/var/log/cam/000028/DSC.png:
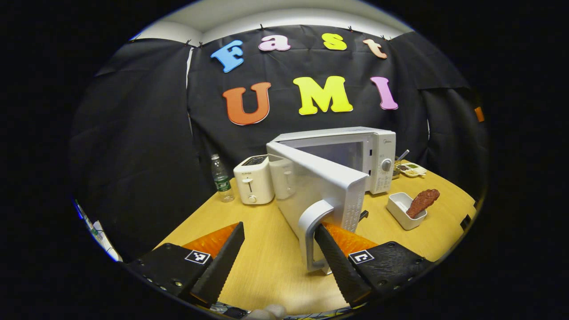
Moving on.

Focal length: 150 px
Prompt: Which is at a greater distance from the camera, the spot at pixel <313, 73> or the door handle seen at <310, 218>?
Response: spot at pixel <313, 73>

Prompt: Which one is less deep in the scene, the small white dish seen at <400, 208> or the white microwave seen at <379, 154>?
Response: small white dish

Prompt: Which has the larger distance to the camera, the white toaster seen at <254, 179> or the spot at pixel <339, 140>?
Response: white toaster seen at <254, 179>

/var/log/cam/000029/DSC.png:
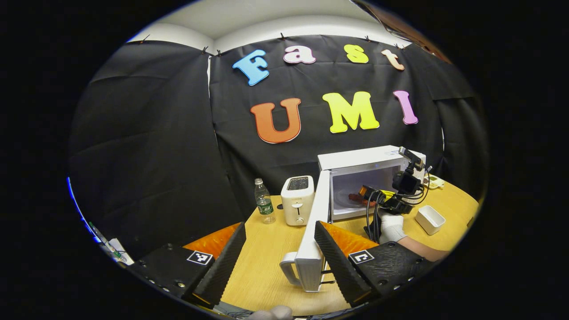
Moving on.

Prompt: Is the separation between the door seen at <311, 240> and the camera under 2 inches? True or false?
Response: false

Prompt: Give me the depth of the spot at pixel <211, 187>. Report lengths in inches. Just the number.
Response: 29

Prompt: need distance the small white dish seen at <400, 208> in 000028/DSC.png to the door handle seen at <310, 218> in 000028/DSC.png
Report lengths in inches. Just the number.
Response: 13

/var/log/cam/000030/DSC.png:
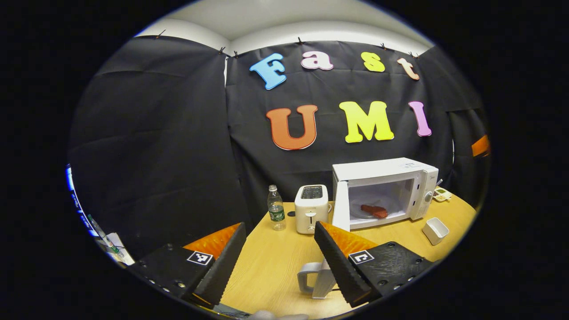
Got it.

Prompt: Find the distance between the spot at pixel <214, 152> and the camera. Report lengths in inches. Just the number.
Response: 29

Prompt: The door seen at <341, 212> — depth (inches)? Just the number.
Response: 9

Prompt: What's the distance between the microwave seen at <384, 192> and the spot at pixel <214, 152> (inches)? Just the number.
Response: 37

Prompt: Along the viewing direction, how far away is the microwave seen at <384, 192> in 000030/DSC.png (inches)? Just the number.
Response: 22

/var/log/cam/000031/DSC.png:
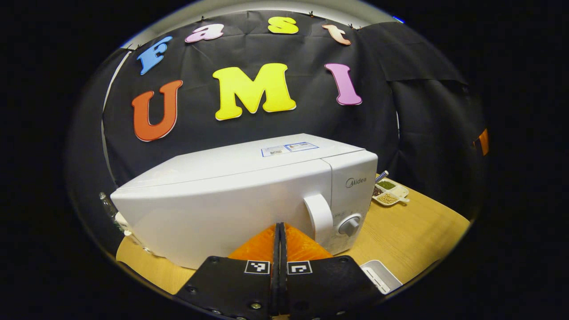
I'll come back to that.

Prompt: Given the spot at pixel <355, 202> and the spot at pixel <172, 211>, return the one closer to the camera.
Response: spot at pixel <172, 211>

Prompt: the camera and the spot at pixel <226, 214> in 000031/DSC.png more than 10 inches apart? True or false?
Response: false

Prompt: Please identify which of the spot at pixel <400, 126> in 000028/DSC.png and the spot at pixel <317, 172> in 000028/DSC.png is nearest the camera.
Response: spot at pixel <317, 172> in 000028/DSC.png

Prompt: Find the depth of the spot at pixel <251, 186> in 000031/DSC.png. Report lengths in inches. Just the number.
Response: 5

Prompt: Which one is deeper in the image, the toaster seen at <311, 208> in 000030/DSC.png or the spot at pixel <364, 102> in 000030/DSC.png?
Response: spot at pixel <364, 102> in 000030/DSC.png

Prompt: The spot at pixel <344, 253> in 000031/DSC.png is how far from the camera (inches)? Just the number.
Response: 9

